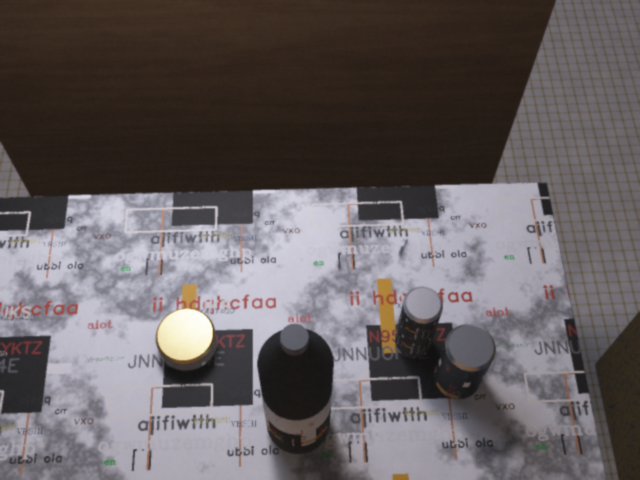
Identify the one closer to the camera: the can seen at [186, 339] or the bottle seen at [296, 388].
Answer:
bottle
What's the depth to the point at [37, 64], in cm?
Answer:
140
How far away from the viewer does the point at [323, 323] sit, in cm?
Answer:
123
Checking: how far is the point at [243, 193] from my camera right now, in cm?
Answer:
134
